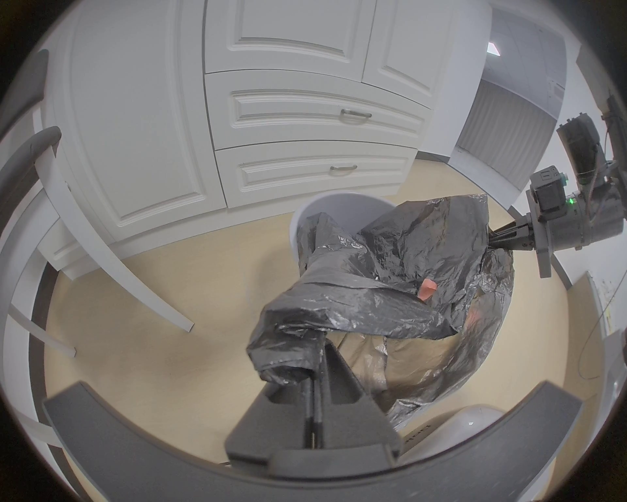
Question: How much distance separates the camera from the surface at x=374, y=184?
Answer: 68.6 cm

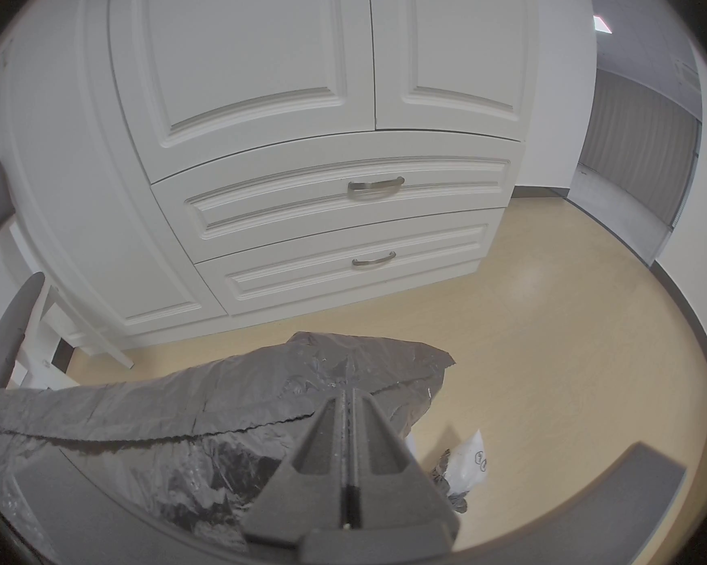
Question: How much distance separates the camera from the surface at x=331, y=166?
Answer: 32.9 cm

